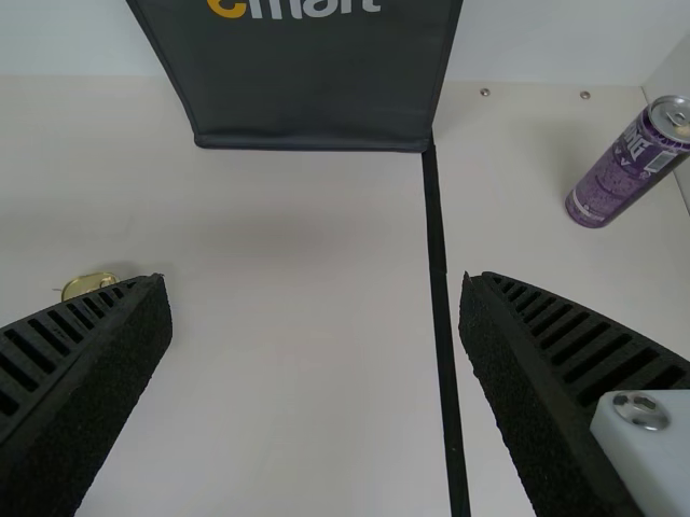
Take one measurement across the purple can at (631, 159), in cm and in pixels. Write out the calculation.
Actual span ≈ 5.7 cm
Edges: (614, 142), (656, 184)
Span in pixels = sqrt((656 - 614)^2 + (184 - 142)^2) = 59 px
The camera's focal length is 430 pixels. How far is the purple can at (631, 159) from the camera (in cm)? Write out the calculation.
Depth = focal length * actual span / span in pixels = 430 * 5.7 / 59 = 41.5 cm
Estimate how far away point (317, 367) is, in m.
0.427
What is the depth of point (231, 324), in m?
0.445
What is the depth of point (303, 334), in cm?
44.1
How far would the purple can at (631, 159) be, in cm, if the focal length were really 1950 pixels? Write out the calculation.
Depth = focal length * actual span / span in pixels = 1950 * 5.7 / 59 = 188.4 cm
